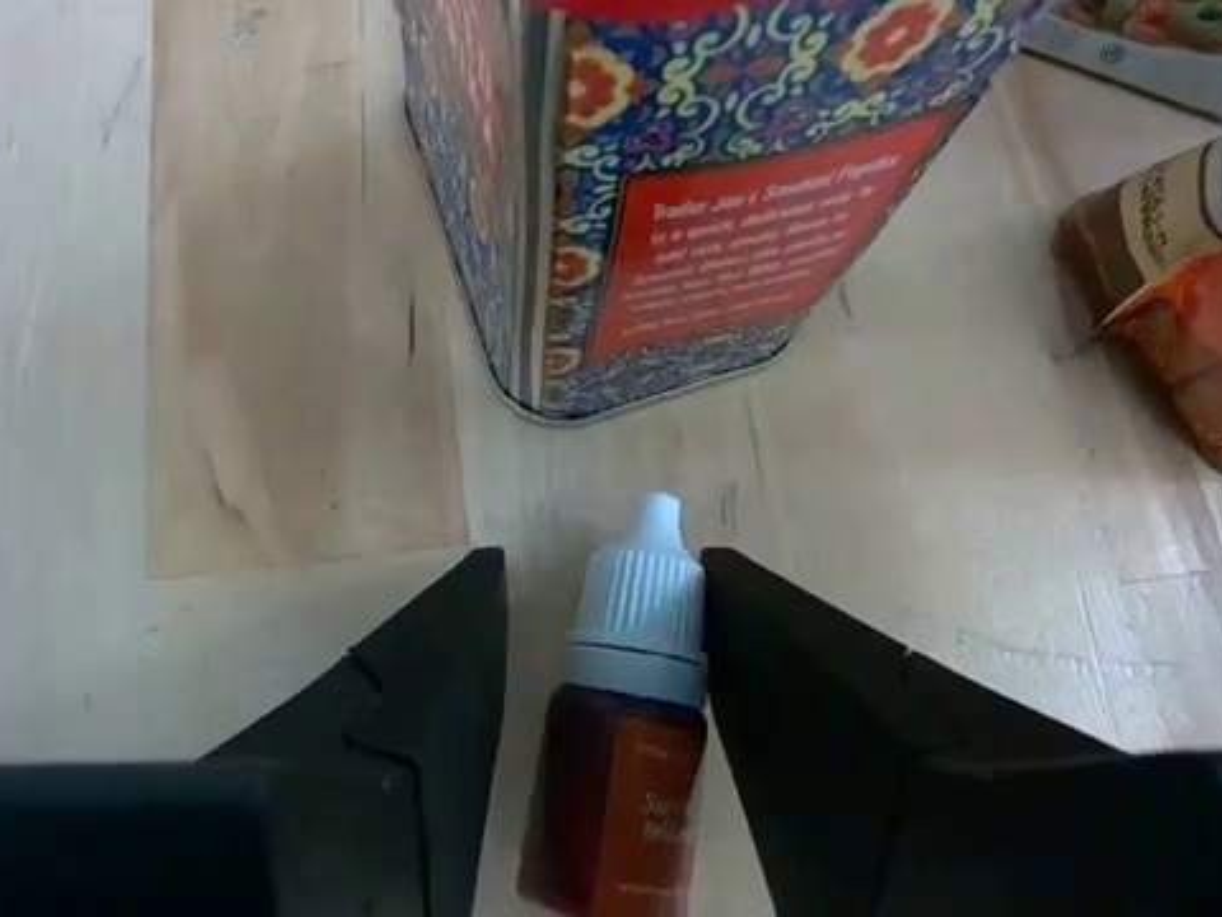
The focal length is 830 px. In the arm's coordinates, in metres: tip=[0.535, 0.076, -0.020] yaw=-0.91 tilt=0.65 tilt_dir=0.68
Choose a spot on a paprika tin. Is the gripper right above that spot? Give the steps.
Paprika tin: pixel (711, 177)
Where the gripper would land: (621, 596)
Gap right in the image ≈ 0.006 m
Gap up in the image ≈ 0.030 m
Image right, in the arm's axes = (cos(yaw), sin(yaw)) = (cos(-0.91), sin(-0.91)) = (0.614, -0.790)
Image up, in the arm's axes = (-sin(yaw), cos(yaw)) = (0.790, 0.614)
Move = gap right * image right + gap up * image up = 0.006 * (0.614, -0.790) + 0.030 * (0.790, 0.614) = (0.027, 0.014) m
Target = tip + move = (0.535, 0.076) + (0.027, 0.014) = (0.562, 0.090) m
Length of the move = sqrt(0.027^2 + 0.014^2) = 0.030 m
Lined up (within 0.02 m)? 0.030 >= 0.02, so no
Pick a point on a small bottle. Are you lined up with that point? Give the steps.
Small bottle: pixel (612, 714)
Where the gripper would land: (621, 596)
Gap right in the image ≈ -0.002 m
Gap up in the image ≈ -0.015 m
Image right, in the arm's axes = (cos(yaw), sin(yaw)) = (cos(-0.91), sin(-0.91)) = (0.614, -0.790)
Image up, in the arm's axes = (-sin(yaw), cos(yaw)) = (0.790, 0.614)
Move = gap right * image right + gap up * image up = -0.002 * (0.614, -0.790) + (-0.015) * (0.790, 0.614) = (-0.013, -0.008) m
Target = tip + move = (0.535, 0.076) + (-0.013, -0.008) = (0.522, 0.068) m
Length of the move = sqrt((-0.013)^2 + (-0.008)^2) = 0.015 m
Lined up (within 0.02 m)? 0.015 < 0.02, so yes
